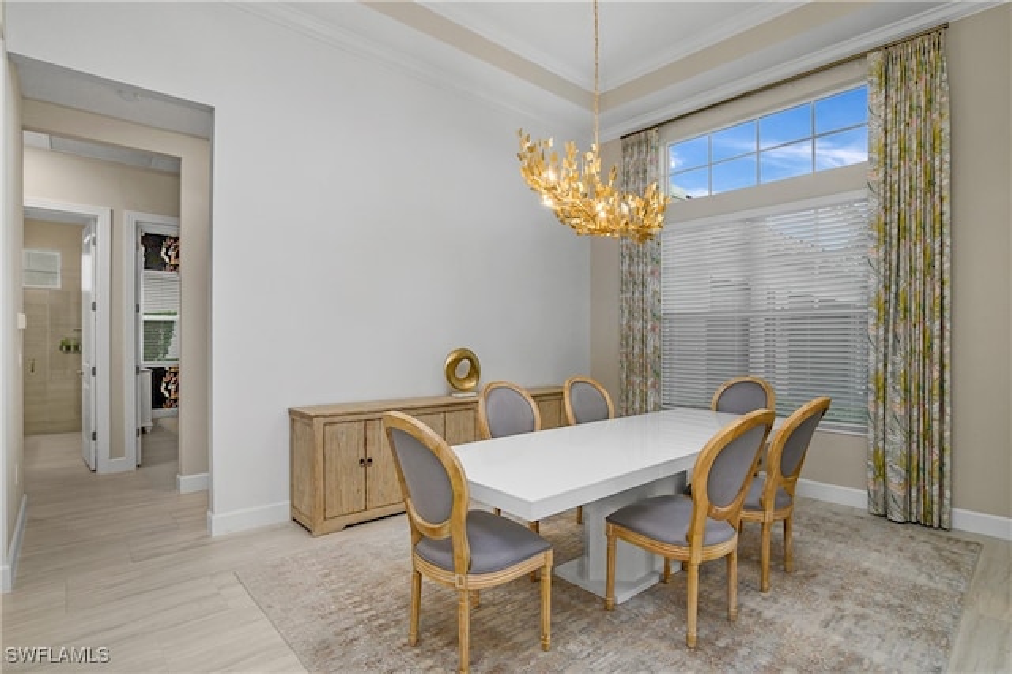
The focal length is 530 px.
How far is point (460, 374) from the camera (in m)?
4.29
